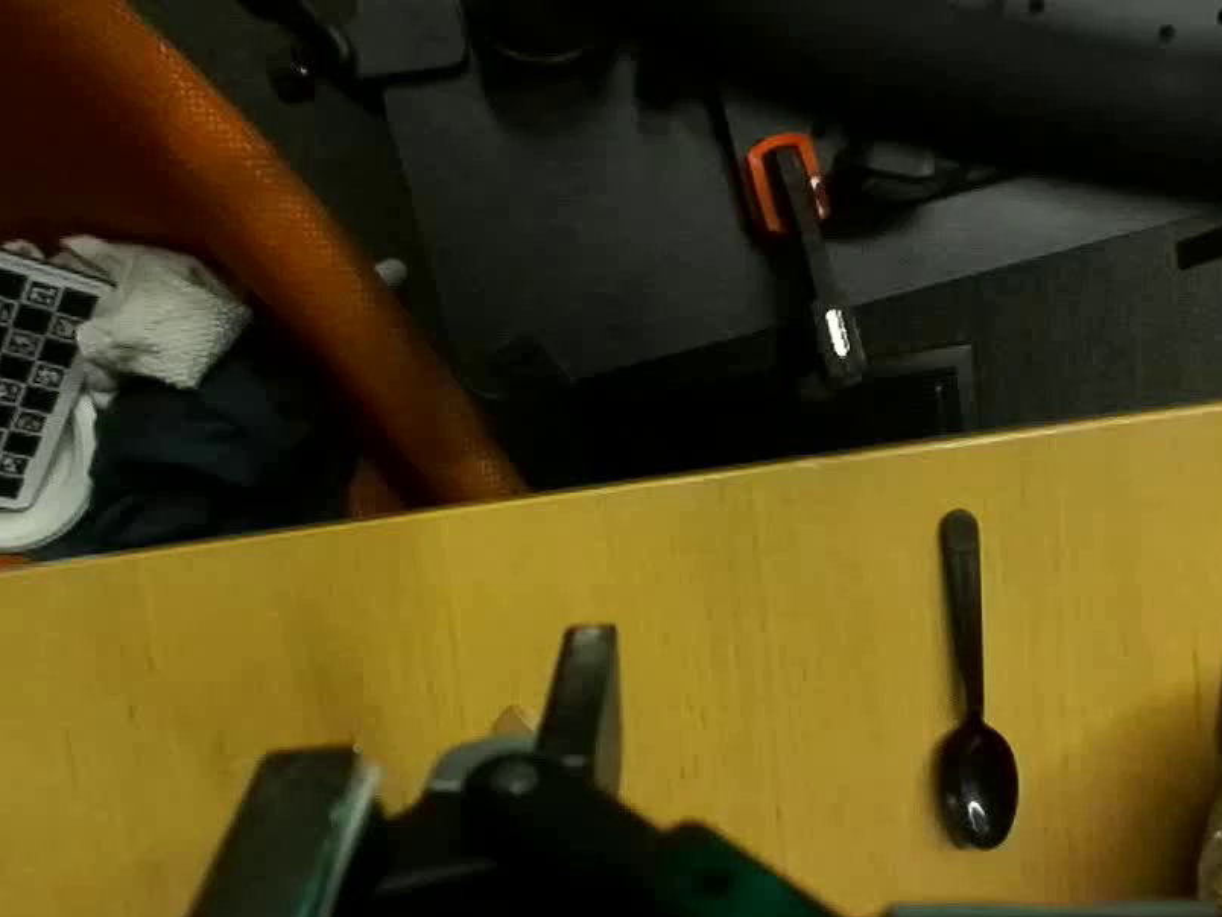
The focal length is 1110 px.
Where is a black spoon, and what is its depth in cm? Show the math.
Pixel: (975, 755)
Edges: (977, 526), (977, 847)
Size in pixels = 847 - 526 = 321 px
Physical size ~ 15.1 cm
Distance from the camera = focal length * physical size / size in pixels = 1110 * 15.1 / 321 = 52.2 cm
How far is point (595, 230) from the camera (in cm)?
49.8
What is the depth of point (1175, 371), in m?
1.350
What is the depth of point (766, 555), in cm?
52.1
